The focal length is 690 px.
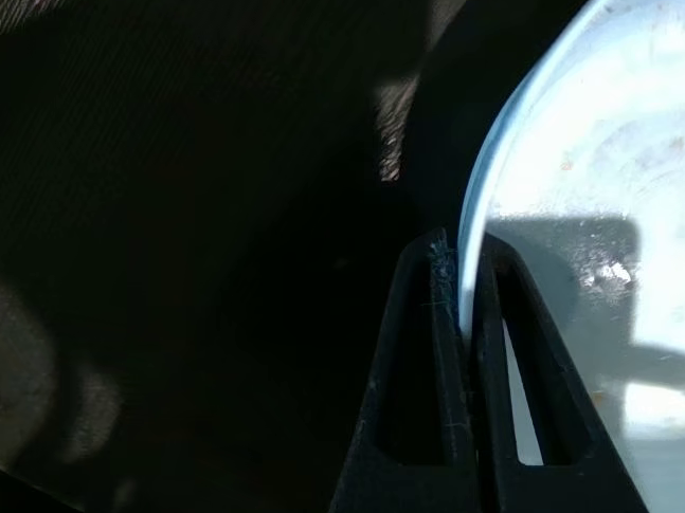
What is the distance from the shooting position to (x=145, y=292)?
0.554 ft

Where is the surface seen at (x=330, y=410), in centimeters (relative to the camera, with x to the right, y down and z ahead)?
(-0.3, 3.9, 17.3)

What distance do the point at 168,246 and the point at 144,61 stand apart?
0.139 ft

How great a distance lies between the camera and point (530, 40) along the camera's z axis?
0.525 feet

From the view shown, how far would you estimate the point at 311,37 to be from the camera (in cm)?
16.1

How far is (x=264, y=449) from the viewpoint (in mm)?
175

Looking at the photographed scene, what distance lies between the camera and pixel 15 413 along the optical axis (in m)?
0.17

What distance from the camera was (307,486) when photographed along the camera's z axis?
0.18 m

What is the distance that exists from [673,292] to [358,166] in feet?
0.27

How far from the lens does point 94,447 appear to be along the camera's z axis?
0.17m

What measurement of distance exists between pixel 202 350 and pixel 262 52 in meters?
0.07

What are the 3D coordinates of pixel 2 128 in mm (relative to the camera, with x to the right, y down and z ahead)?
(-77, -29, 164)

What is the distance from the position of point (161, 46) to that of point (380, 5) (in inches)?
1.98

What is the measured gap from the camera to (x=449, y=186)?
0.17 meters

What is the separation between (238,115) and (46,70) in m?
0.04

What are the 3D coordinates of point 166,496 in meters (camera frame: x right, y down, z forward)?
(-0.045, 0.062, 0.177)

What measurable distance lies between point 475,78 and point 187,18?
6.7 cm

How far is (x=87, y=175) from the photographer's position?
0.541 ft
